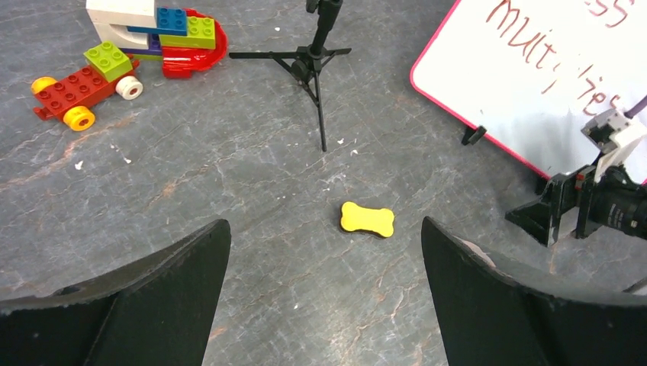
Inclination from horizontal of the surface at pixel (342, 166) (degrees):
0
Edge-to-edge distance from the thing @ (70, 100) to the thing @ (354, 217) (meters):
0.28
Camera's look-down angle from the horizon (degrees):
65
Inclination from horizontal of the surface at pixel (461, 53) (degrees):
39
